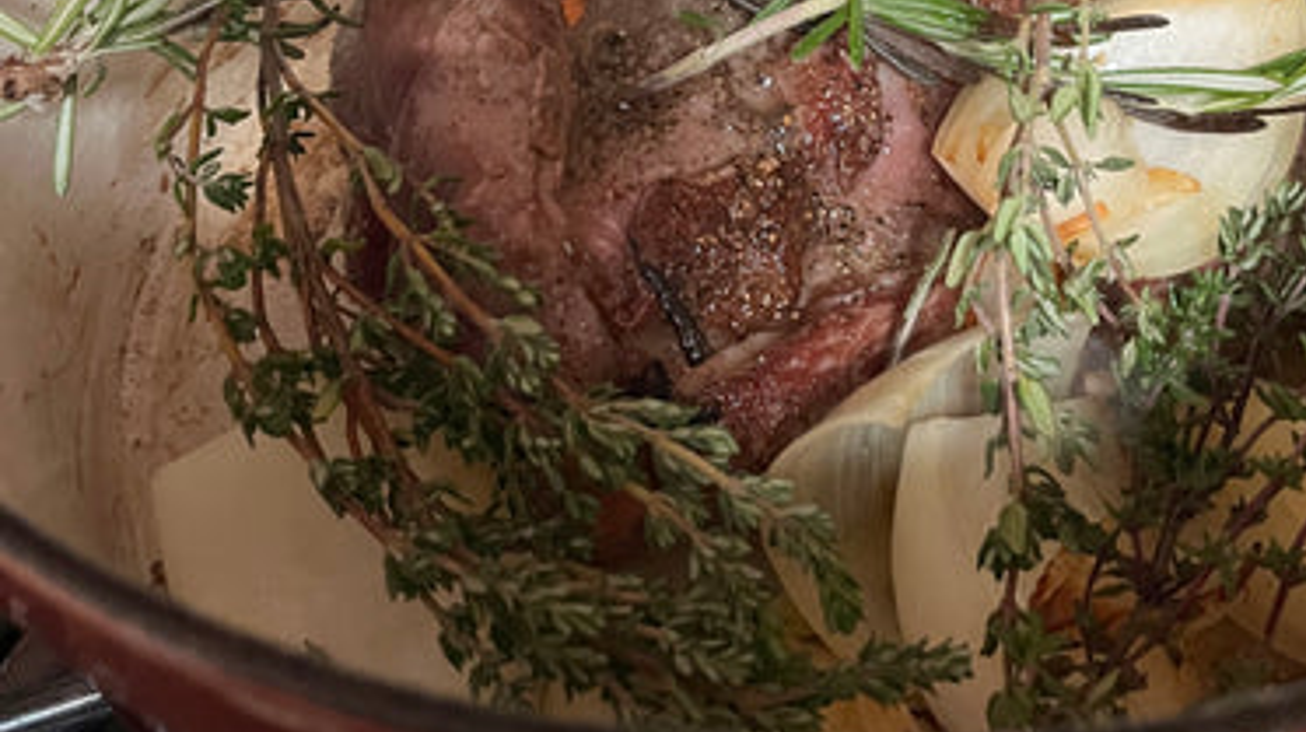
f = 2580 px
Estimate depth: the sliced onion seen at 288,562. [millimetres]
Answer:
401 millimetres
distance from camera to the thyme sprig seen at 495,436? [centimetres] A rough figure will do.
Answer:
40 centimetres
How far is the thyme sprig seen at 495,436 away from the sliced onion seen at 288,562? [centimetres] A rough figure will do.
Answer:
4 centimetres
